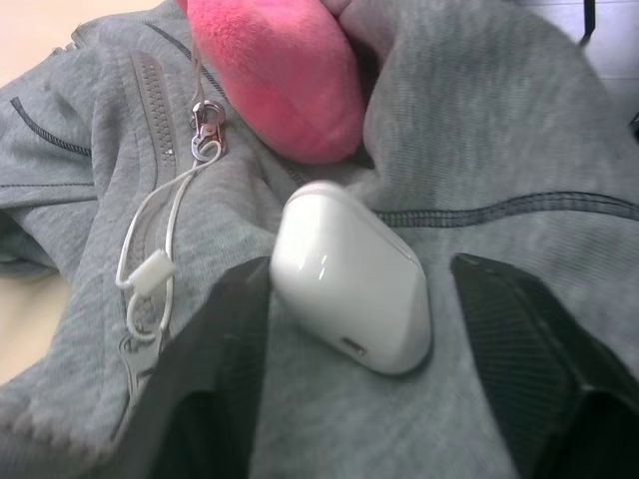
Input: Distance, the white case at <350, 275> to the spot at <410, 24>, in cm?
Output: About 6.9 cm apart.
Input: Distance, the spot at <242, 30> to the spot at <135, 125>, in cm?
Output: About 6.2 cm apart.
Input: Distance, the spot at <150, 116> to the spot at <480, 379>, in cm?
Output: About 14.2 cm apart.
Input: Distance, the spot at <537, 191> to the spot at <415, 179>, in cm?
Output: About 3.2 cm apart.
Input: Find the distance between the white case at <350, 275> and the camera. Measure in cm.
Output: That's 9.4 cm.
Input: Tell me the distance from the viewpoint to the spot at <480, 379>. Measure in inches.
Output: 3.2 in.
